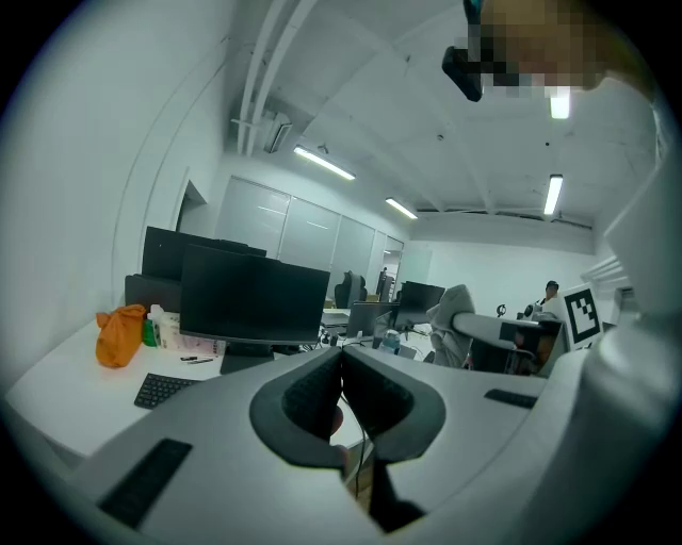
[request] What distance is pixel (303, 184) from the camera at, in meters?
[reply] about 3.043 meters
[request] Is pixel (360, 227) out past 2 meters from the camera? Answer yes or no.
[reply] yes
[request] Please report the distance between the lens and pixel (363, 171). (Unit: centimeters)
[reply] about 364.5 centimeters
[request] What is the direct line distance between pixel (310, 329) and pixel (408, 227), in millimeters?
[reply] about 5396 millimeters
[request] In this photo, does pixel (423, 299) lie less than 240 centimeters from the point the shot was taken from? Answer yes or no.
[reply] yes
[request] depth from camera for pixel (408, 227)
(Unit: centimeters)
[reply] about 513.1 centimeters
